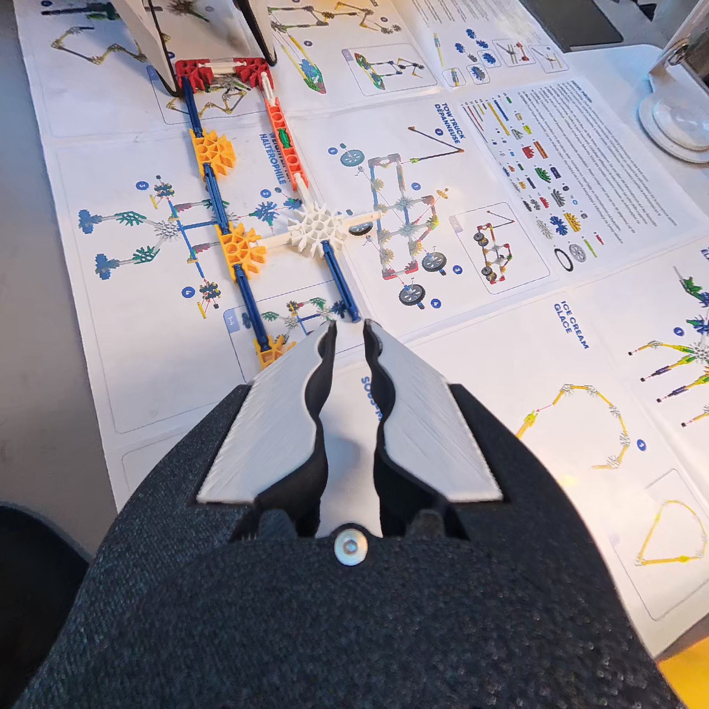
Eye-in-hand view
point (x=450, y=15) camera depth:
11.0 inches
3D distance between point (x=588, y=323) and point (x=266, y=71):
11.4 inches
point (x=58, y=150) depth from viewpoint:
7.0 inches
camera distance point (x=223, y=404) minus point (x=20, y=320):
-2.4 inches
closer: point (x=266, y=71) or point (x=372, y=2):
Point (x=266, y=71)
